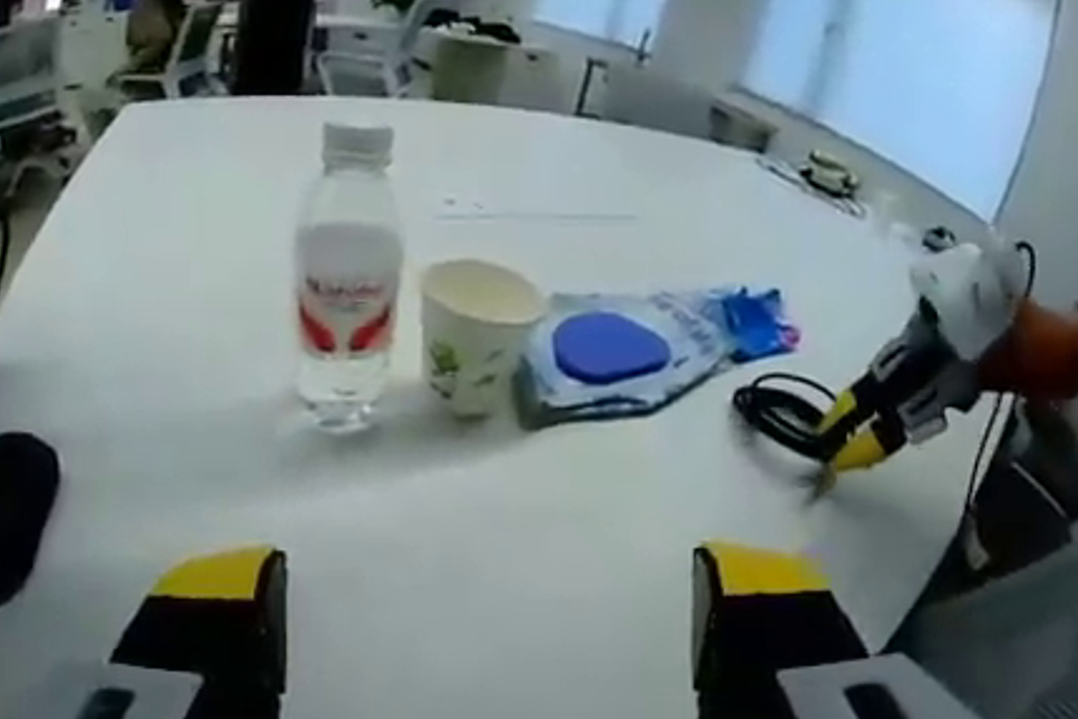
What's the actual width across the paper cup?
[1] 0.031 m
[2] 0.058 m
2
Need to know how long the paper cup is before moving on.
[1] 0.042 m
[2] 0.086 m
2
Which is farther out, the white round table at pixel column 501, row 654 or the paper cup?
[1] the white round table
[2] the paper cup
2
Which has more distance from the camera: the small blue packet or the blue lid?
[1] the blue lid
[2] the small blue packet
2
